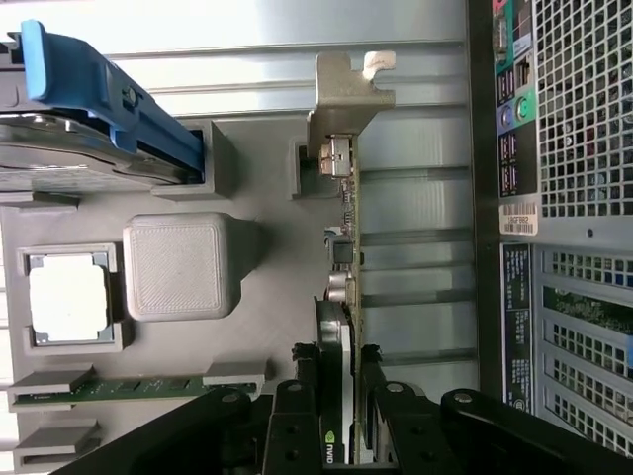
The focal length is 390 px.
Input: Depth reading at the case at (583, 119)?
Output: Somewhere near 16.4 cm.
Input: Give the depth of the tray at (266, 297) relative to the camera.
Output: Depth: 24.7 cm.
Input: The tray at (266, 297) from the case at (583, 119), distance?
Output: Roughly 18.9 cm in a straight line.
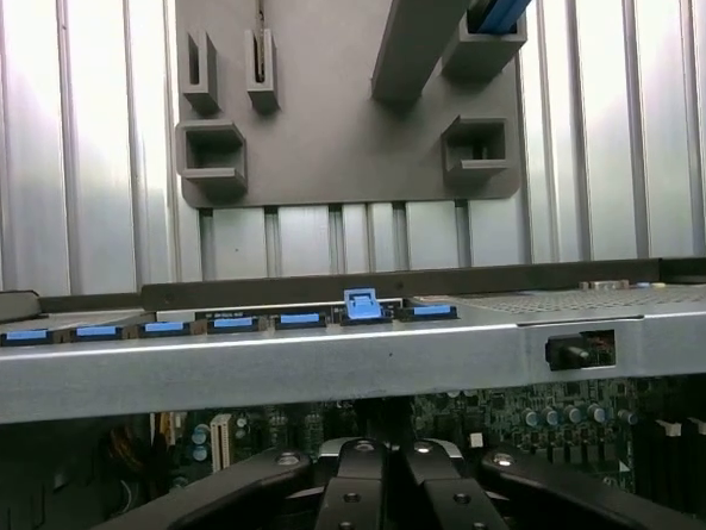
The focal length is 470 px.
Input: Depth reading at the spot at pixel (242, 72)?
Output: Somewhere near 28.7 cm.
Input: Give the depth of the spot at pixel (628, 524) relative to the camera.
Output: Depth: 7.7 cm.
Input: The spot at pixel (424, 475) from the case wall at (274, 373), distance?
Output: Roughly 4.7 cm in a straight line.
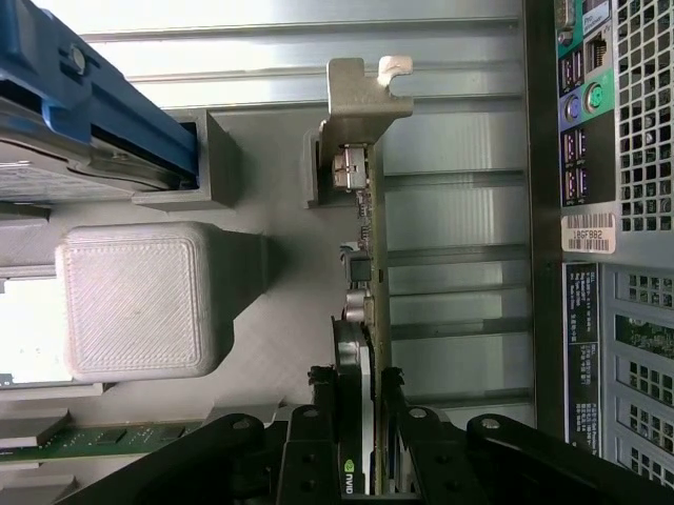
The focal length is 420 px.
Input: Depth reading at the gpu at (369, 263)?
Output: Somewhere near 13.9 cm.
Input: Give the depth of the spot at pixel (294, 310) relative to the camera.
Output: Depth: 21.8 cm.
Input: The gpu at (369, 263) from the spot at pixel (556, 223), distance?
Output: Roughly 12.0 cm in a straight line.
